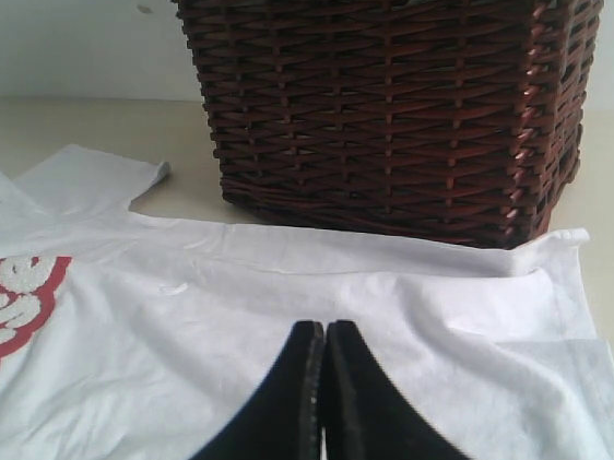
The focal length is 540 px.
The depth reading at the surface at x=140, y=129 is 679 millimetres.
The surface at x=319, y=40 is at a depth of 341 millimetres.
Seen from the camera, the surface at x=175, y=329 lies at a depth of 353 millimetres.
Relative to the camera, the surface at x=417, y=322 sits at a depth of 332 millimetres.
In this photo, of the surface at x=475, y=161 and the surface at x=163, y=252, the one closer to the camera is the surface at x=475, y=161.
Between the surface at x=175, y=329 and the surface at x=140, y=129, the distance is 396 millimetres.
